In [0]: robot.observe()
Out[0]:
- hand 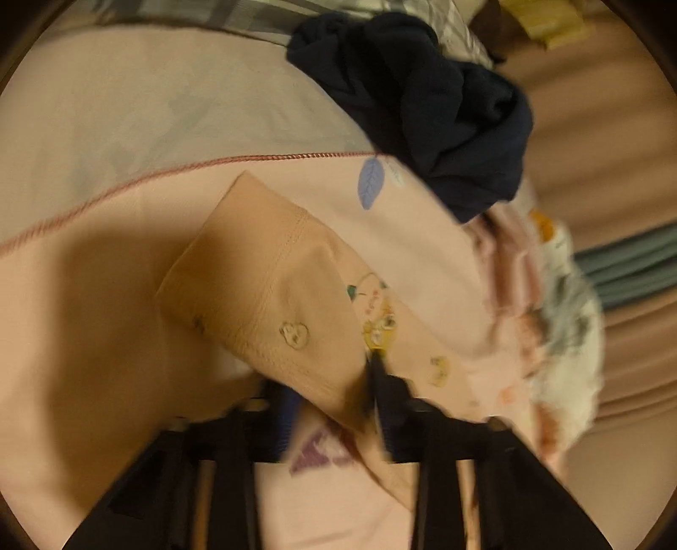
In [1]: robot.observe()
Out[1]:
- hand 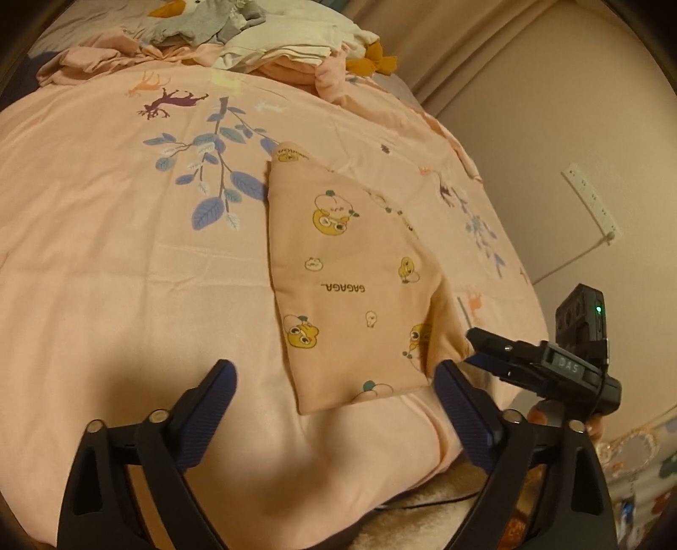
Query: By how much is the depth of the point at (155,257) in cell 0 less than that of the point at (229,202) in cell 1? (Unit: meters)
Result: 0.134
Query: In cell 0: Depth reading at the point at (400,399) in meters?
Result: 0.084
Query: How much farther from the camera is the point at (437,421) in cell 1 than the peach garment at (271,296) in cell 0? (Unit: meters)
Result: 0.112
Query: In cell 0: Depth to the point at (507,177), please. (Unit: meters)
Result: 0.190
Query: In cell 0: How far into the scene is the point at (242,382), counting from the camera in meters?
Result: 0.088
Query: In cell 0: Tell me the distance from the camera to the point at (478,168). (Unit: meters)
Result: 0.183
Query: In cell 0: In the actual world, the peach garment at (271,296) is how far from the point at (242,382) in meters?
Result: 0.035
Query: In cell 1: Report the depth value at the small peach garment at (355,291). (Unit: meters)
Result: 0.200
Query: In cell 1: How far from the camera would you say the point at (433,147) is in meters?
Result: 0.663
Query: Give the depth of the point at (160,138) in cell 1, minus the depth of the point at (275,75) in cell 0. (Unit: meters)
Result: 0.063
